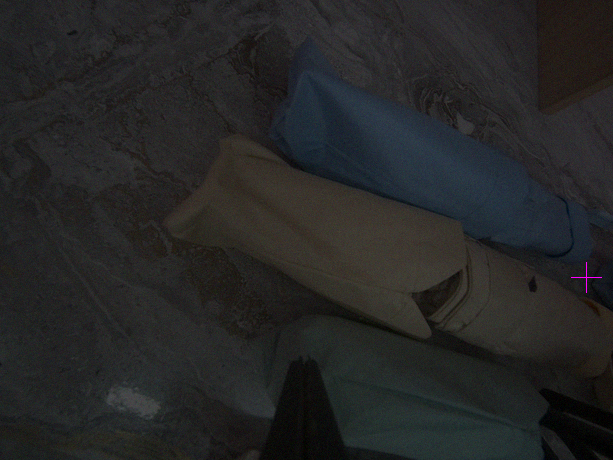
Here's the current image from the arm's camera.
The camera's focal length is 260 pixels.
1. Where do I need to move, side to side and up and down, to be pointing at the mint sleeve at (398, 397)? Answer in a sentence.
It needs 44 millimetres to the right and 33 millimetres down.
